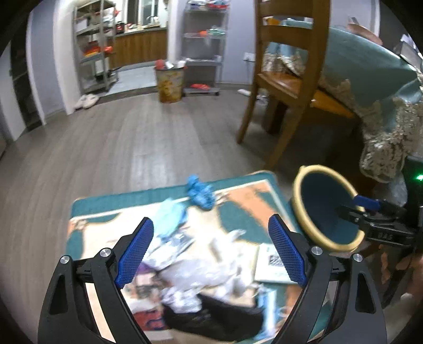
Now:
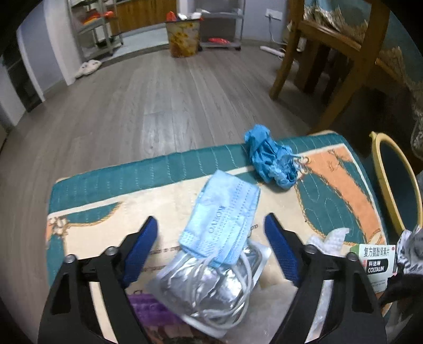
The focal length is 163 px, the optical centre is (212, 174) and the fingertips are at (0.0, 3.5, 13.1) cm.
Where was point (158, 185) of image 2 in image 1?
[141, 205]
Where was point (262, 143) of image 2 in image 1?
[193, 185]
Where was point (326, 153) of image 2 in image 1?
[246, 188]
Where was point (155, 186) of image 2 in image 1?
[139, 206]
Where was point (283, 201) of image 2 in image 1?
[205, 216]
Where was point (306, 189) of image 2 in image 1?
[223, 209]
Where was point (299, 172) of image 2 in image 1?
[220, 200]
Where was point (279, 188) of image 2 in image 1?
[203, 209]
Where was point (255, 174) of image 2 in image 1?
[190, 201]
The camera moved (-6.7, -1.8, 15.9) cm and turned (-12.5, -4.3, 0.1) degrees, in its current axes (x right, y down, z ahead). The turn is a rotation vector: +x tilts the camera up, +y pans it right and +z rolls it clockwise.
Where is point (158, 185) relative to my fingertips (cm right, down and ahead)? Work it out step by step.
Same point in image 1: (141, 205)
Lens distortion: too large to triangulate
Depth ≈ 16.8 cm
Right of the camera = (x - centre x) · depth / focal length = (158 - 212) · 16.8 / 163 = -5.6 cm
Down from the camera = (y - centre y) · depth / focal length = (185 - 174) · 16.8 / 163 = 1.1 cm
Offset = (right, down, depth) - fingertips = (-5.6, 1.1, 16.8) - (0.0, 3.5, 13.1) = (-5.6, -2.4, 3.7) cm
Is that point where the fingertips would close? no
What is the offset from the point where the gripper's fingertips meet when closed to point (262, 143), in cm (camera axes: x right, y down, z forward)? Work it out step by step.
Same point in image 1: (193, 185)
Lens distortion: small
Corrected for the turn = (193, 185) rotated by (12.5, 4.3, -0.1) degrees = (205, 149)
Parallax in x = 205 - 262 = -57 px
Pixels from centre = 205 - 212 = -7 px
Depth = (focal length · move right - pixels from centre · move ahead) / parallax = (163 · (-6.7) - (-7) · 15.9) / (-57) = (-1092.1 - (-111.3)) / (-57) = -980.8 / (-57) = 17.2 cm
Right of the camera ≈ 5.6 cm
Down from the camera ≈ -3.5 cm
Offset = (right, down, depth) - fingertips = (5.6, -3.5, 17.2) - (0.0, 3.5, 13.1) = (5.6, -7.0, 4.1) cm
Is that point where the fingertips would close? no
